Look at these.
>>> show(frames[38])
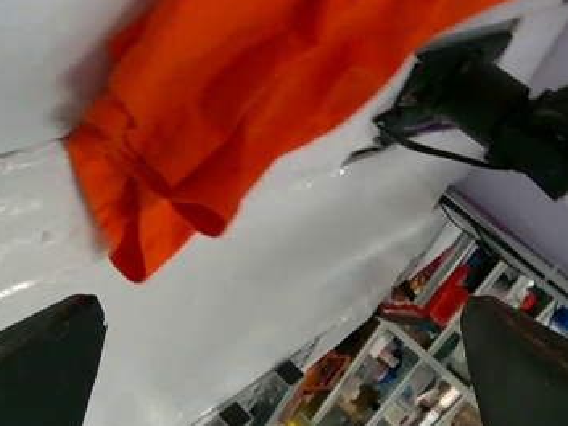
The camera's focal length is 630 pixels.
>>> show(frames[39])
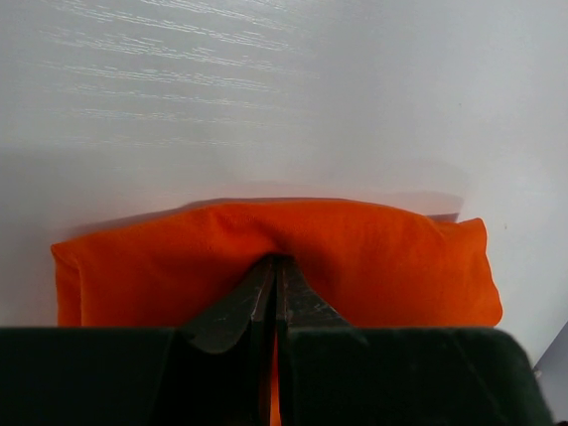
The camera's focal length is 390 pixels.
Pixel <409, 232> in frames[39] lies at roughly 0.17 metres from the camera.
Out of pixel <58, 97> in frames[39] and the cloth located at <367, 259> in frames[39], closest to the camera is pixel <58, 97> in frames[39].
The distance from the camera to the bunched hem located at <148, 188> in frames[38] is 0.28 metres.
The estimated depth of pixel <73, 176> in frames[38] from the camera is 0.26 metres.
